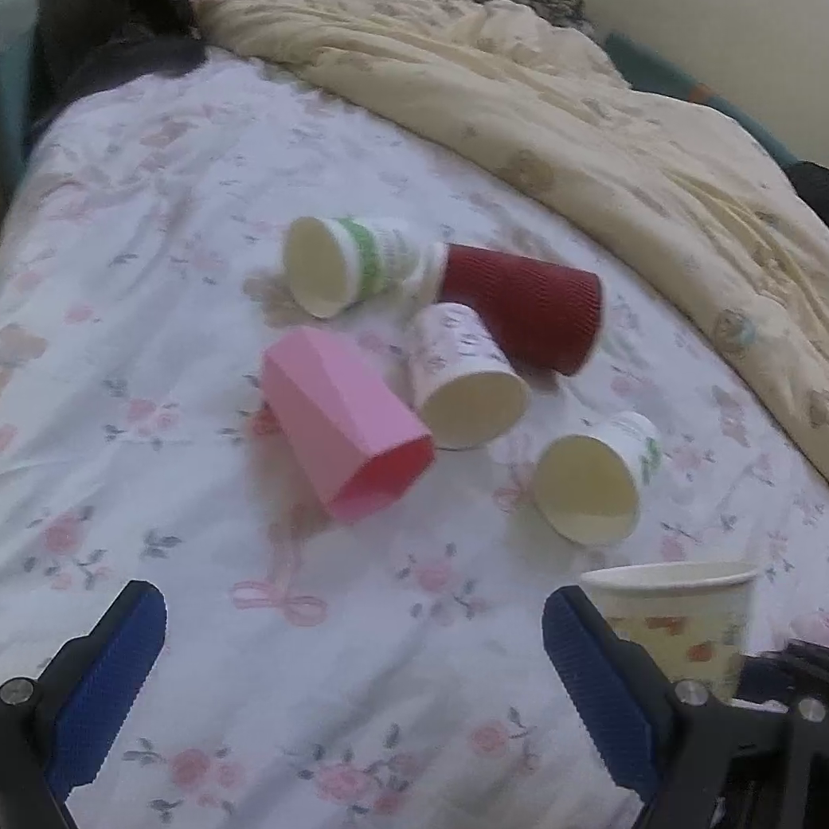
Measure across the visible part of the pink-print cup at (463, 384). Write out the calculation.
True span ≈ 9.2 cm
Opposite edges: (420, 312), (495, 437)
Apparent span = sqrt((495 - 420)^2 + (437 - 312)^2) = 146 px
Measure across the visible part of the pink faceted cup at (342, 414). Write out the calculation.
True span ≈ 5.9 cm
Opposite edges: (293, 455), (384, 382)
Apparent span = sqrt((384 - 293)^2 + (455 - 382)^2) = 117 px
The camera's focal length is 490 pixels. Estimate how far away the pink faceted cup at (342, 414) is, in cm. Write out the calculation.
Distance = focal length * true span / apparent span = 490 * 5.9 / 117 = 24.7 cm
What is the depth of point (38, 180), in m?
0.34
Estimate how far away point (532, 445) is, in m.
0.32
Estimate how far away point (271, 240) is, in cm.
36.8
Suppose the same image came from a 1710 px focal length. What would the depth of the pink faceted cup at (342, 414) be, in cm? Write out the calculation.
Distance = focal length * true span / apparent span = 1710 * 5.9 / 117 = 86.2 cm
